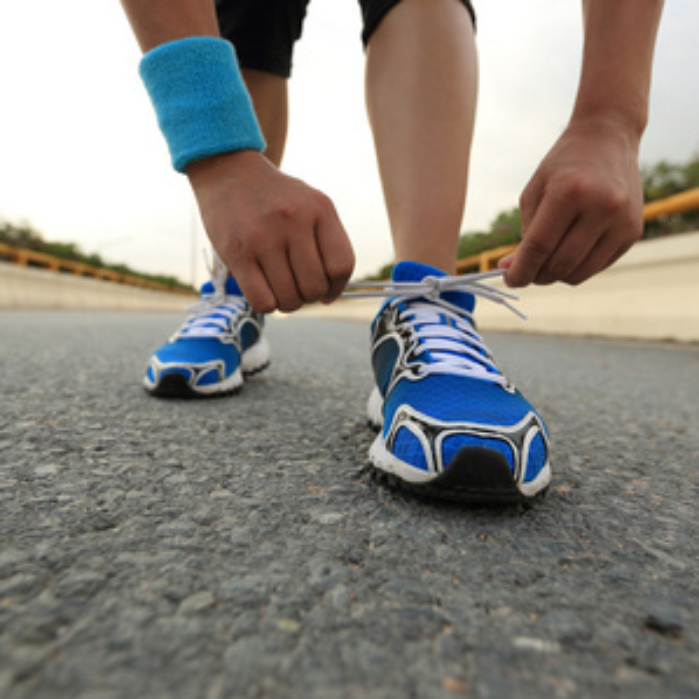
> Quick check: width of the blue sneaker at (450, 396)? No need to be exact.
0.09 m
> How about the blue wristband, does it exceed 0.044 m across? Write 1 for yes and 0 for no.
1
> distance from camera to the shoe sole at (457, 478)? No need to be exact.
0.36 m
